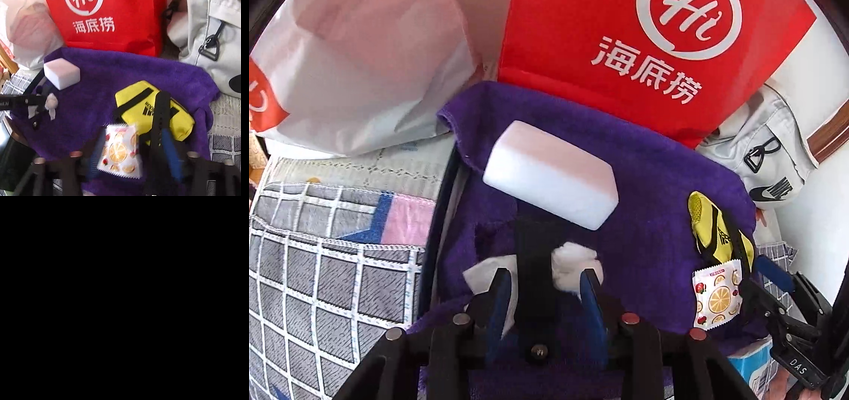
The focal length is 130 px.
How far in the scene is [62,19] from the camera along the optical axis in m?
0.217

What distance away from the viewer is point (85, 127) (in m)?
0.187

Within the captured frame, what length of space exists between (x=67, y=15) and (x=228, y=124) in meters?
0.356

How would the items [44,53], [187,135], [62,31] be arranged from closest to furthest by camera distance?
[187,135], [62,31], [44,53]

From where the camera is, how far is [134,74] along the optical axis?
0.221 m

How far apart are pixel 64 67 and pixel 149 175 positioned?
0.754 feet

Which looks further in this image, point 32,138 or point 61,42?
point 61,42

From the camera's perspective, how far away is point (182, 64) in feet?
0.593

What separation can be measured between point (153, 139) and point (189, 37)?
6.39 inches

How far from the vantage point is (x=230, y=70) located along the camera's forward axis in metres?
0.135

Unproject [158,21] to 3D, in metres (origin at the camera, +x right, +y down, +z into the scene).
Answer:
(0.060, -0.126, 0.177)

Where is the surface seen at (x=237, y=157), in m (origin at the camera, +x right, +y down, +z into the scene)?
(0.165, 0.088, 0.111)

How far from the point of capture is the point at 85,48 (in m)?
0.262

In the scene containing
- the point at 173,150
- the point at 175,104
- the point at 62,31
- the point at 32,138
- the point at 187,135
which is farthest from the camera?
the point at 62,31

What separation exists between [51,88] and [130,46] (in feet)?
0.608

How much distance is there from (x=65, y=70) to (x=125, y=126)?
15.2cm

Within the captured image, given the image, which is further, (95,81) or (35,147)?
(95,81)

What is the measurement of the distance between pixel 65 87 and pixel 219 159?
0.281m

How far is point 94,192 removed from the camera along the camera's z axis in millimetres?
107

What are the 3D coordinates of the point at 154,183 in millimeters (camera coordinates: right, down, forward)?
(33, 89, 107)

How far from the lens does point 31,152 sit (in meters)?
0.169

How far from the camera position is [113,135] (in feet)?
0.514

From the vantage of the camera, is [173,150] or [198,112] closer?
[173,150]
